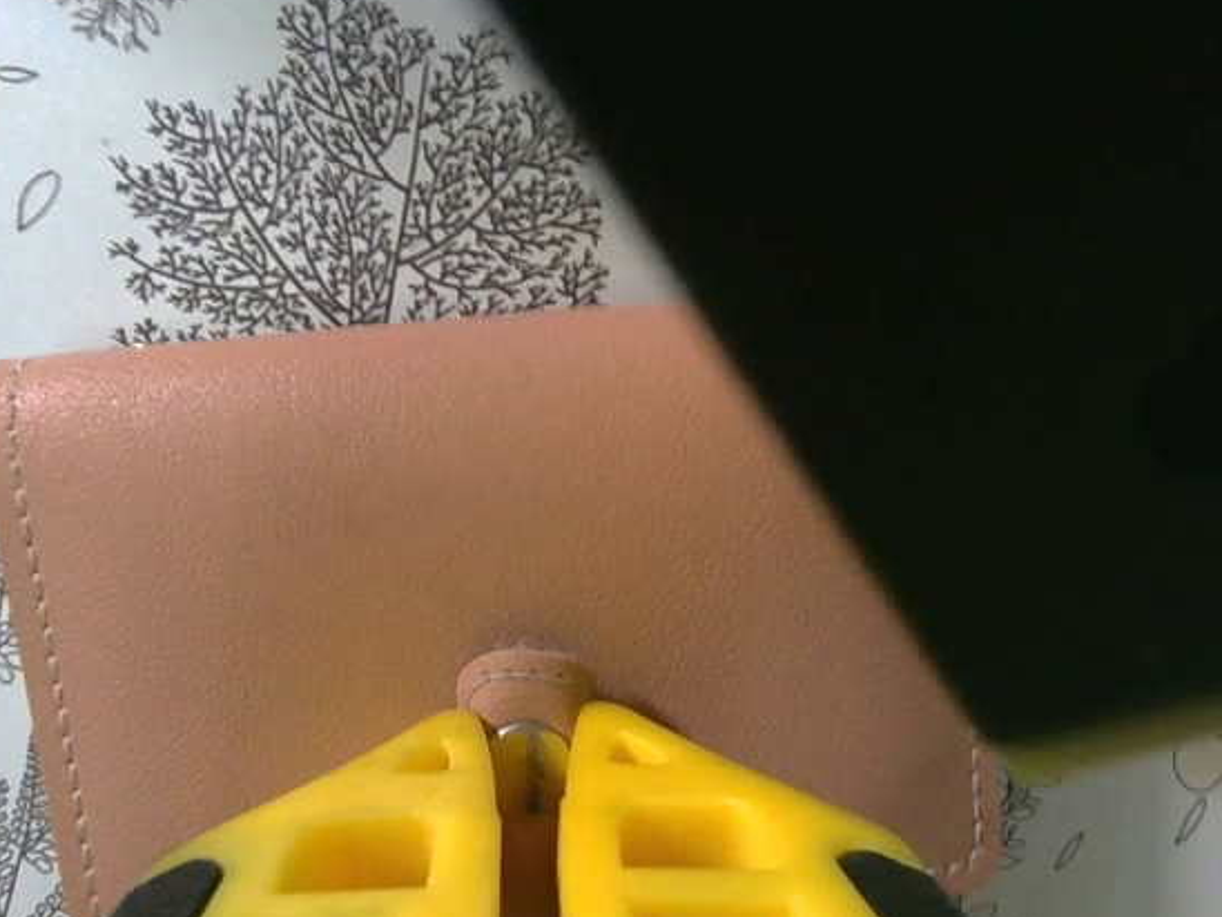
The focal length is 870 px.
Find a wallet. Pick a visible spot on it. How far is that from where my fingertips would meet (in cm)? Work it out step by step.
Where the fingertips would meet: at (526, 761), depth ≈ 9.3 cm
Wallet: at (268, 541), depth ≈ 9.8 cm
Ahead = object depth − fingertip depth = 9.8 − 9.3 = 0.5 cm
Right of the fingertips ≈ -2.9 cm
Down from the fingertips ≈ -2.3 cm
Total distance = √(ahead² + right² + down²) = √(0.5² + (-2.9)² + (-2.3)²) = 3.7 cm
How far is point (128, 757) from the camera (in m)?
0.099
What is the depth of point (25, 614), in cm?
9.9
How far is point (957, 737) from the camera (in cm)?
10.0
